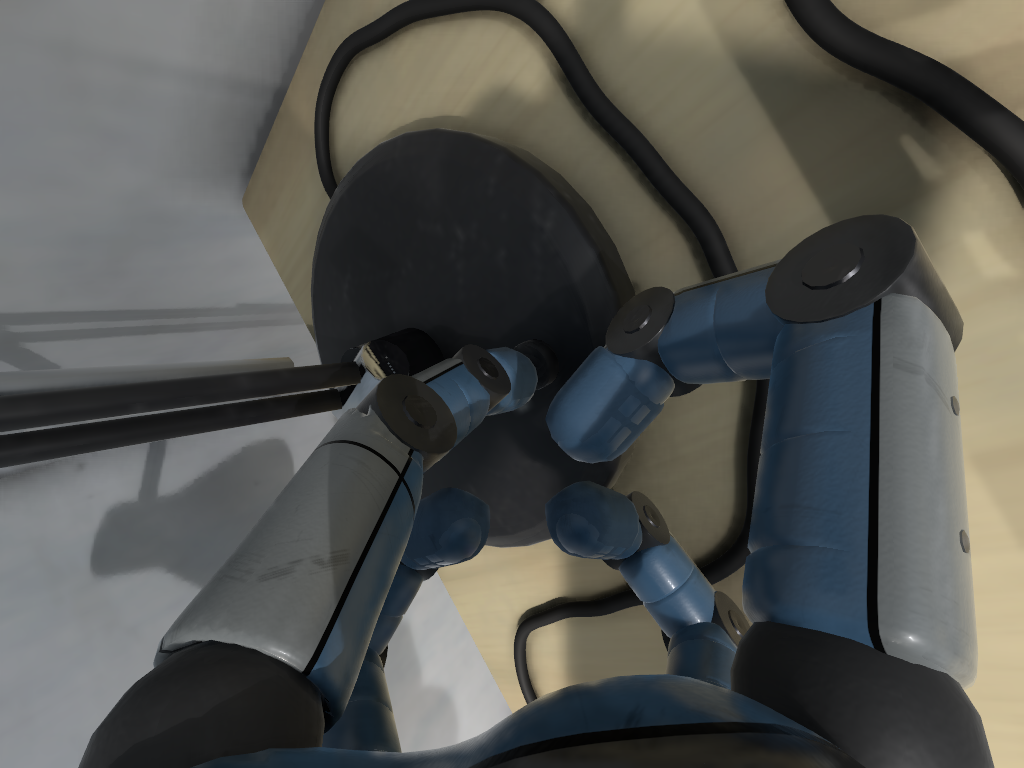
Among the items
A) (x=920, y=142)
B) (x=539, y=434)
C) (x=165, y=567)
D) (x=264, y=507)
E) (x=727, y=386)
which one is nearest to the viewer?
(x=920, y=142)

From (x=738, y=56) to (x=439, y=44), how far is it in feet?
0.332

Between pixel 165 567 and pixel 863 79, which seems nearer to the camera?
pixel 863 79

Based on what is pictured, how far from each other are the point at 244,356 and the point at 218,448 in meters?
0.191

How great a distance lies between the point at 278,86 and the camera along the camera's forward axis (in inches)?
8.81

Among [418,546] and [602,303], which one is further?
[602,303]

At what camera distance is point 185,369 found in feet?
0.418

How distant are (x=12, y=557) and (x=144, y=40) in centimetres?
55.4

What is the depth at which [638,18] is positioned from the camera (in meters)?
0.123

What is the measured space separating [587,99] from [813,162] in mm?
61

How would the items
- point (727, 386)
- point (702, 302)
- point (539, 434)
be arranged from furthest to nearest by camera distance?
point (539, 434), point (727, 386), point (702, 302)

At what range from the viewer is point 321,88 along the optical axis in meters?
0.193

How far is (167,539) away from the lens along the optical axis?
550 mm

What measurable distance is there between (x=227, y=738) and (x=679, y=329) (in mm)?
77

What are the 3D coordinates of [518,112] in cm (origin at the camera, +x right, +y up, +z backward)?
(0.2, 8.9, -15.1)

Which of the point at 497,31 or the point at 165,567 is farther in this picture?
the point at 165,567

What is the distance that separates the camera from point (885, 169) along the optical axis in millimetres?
103

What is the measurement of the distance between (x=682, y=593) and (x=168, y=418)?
14.5 centimetres

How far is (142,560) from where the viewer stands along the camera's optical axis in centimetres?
52.8

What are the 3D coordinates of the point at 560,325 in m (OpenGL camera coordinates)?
(0.015, 0.018, -0.143)

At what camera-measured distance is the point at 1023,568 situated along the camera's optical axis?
10.9 centimetres

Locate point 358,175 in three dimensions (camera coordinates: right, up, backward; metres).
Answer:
(-0.059, 0.080, -0.178)

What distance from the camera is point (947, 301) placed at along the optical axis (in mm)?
58
